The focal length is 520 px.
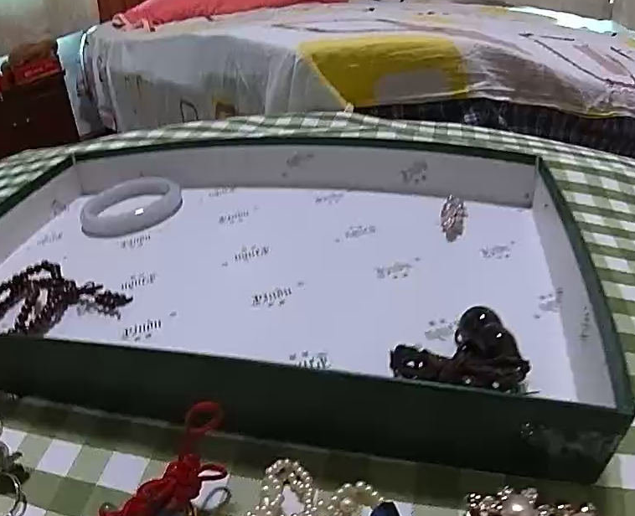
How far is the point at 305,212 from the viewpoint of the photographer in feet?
1.002

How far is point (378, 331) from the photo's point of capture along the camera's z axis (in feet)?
0.676

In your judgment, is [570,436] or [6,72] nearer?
[570,436]

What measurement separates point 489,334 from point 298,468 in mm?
86

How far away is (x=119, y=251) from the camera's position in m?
0.283

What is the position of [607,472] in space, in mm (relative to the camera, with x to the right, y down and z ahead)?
(99, 64, 141)

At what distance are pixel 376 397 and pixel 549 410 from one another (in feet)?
0.160

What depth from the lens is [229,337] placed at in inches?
8.17

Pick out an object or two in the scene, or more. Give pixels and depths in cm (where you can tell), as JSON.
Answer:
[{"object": "red knot charm", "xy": [158, 496], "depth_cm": 12.5}, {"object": "green-walled tray", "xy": [577, 439], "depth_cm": 12.8}, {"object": "small brooch", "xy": [453, 215], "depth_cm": 28.6}, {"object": "ring", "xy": [3, 496]}, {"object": "white bangle", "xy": [131, 207]}, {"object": "dark bead bracelet", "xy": [468, 349]}]

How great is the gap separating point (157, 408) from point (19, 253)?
0.668 feet

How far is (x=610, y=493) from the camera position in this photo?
134mm

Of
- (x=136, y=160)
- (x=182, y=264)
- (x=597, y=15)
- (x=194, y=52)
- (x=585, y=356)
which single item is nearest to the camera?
(x=585, y=356)

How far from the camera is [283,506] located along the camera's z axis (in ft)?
0.452

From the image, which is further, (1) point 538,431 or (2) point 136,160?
(2) point 136,160

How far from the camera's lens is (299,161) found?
0.330 meters

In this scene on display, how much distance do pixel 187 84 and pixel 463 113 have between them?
0.480 meters

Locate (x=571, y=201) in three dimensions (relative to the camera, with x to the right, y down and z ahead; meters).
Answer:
(0.175, -0.049, 0.328)

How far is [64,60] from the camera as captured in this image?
6.926 ft
